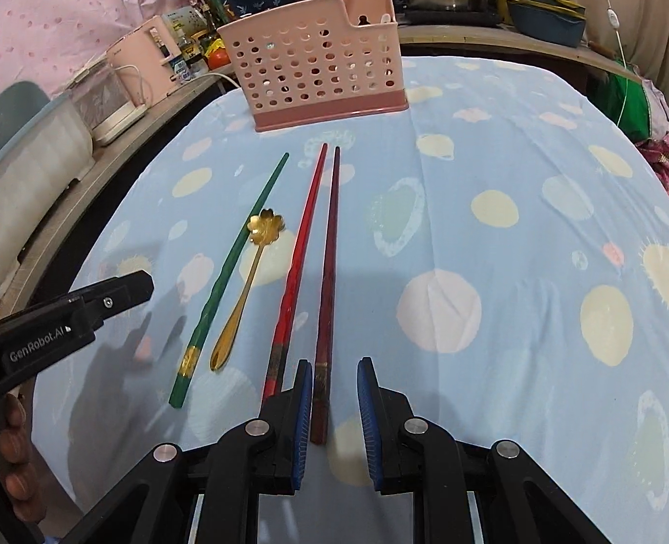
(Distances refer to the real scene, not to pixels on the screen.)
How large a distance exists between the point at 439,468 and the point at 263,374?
0.12 metres

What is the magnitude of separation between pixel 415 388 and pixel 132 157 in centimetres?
55.4

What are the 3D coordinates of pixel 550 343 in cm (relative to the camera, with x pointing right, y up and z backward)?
(11.2, -3.4, -12.4)

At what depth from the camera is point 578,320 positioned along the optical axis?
12.5cm

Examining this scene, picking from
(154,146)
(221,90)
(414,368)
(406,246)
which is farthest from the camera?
(221,90)

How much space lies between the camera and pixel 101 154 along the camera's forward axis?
48.5 cm

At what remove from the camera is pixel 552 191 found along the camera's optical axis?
18.2 centimetres

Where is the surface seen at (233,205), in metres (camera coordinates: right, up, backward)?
(-0.088, 0.059, -0.253)

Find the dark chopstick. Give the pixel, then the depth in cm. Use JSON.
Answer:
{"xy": [329, 279], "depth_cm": 18.0}

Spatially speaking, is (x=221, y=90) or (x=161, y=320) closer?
(x=161, y=320)

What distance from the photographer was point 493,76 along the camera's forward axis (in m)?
0.34

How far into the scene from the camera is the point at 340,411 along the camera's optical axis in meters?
0.13

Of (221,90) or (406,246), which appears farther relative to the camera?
(221,90)

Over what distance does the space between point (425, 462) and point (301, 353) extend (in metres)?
0.10

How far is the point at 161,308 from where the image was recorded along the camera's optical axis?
0.20m

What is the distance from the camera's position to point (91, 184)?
0.35m

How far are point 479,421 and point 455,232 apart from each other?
0.372ft

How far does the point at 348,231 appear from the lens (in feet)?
0.66

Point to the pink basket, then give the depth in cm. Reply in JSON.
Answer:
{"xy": [316, 59], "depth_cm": 26.1}
